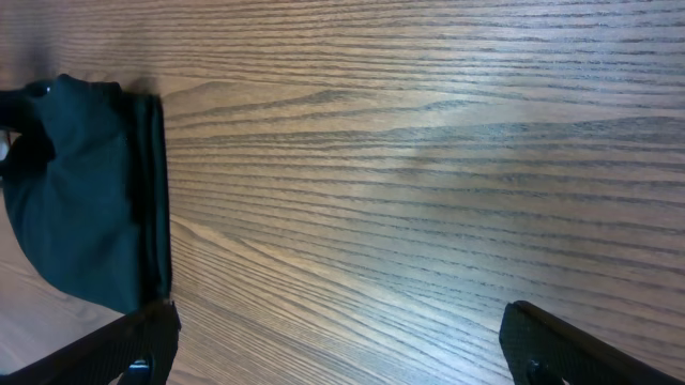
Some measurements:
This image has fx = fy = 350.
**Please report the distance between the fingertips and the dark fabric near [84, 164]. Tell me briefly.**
The gap between the jaw tips and the dark fabric near [84, 164] is about 0.322 m.

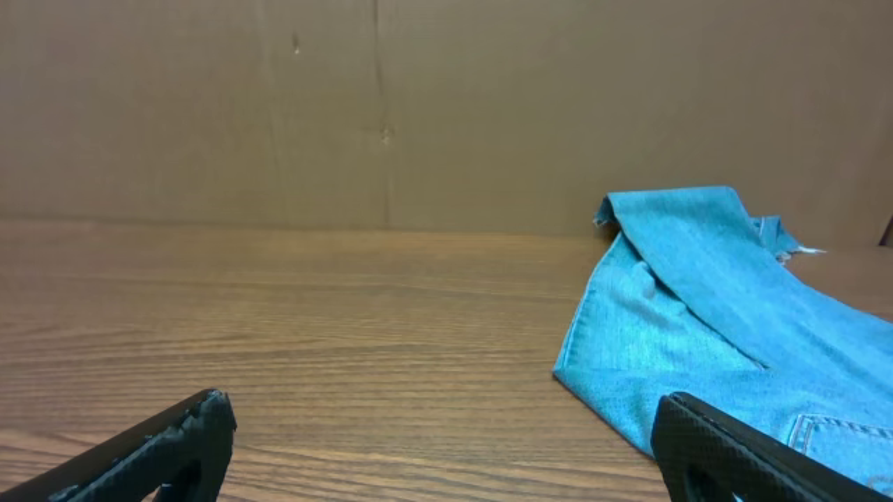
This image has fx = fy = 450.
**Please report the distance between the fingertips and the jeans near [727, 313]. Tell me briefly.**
The gap between the jaw tips and the jeans near [727, 313] is about 0.445 m.

